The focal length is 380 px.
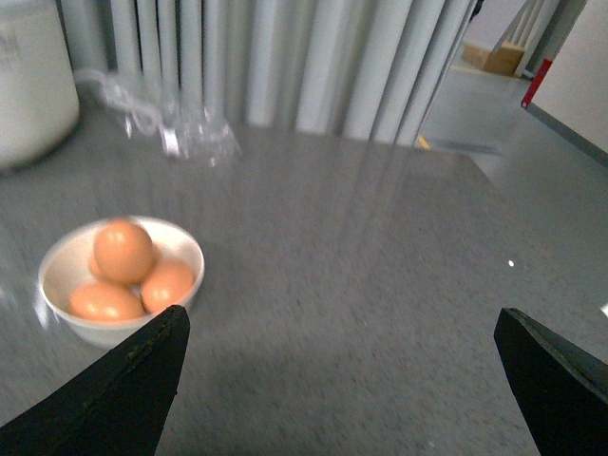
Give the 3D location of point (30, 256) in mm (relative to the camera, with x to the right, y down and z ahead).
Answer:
(-252, 22, 345)

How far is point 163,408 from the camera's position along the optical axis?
0.088m

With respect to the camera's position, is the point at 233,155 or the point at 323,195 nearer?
the point at 323,195

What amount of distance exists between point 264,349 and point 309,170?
12.71 inches

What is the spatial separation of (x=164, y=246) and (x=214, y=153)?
233 millimetres

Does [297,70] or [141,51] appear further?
[297,70]

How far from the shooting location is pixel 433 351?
13.55 inches

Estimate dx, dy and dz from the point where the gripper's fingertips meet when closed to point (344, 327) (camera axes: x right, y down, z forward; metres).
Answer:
(0.029, 0.064, 0.247)

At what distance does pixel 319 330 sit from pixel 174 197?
0.243 m

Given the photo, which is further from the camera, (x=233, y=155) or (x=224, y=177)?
(x=233, y=155)

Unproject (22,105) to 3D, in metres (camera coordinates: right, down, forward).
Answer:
(-0.304, -0.136, 0.403)

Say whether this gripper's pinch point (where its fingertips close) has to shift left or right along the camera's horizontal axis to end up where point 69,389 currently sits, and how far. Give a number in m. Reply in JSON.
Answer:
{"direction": "left", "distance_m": 0.051}

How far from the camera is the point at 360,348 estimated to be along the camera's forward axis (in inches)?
13.11

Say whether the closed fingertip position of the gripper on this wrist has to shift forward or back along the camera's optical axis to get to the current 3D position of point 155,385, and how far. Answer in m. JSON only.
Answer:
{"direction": "back", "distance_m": 0.017}

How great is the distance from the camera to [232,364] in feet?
0.979

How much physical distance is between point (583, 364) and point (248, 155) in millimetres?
534

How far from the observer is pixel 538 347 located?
0.272 feet

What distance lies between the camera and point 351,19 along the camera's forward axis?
1.887ft

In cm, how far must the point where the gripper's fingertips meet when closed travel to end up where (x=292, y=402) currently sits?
21.2

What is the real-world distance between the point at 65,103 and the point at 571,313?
2.162ft

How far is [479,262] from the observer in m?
0.466

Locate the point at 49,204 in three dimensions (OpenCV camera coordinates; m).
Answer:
(-0.274, -0.030, 0.403)

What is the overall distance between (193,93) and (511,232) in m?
0.545

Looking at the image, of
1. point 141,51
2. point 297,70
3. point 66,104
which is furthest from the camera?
point 297,70

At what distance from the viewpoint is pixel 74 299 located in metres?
0.276

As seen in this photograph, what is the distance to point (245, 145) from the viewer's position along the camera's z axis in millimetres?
594

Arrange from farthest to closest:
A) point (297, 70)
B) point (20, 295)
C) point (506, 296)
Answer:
point (297, 70) → point (506, 296) → point (20, 295)
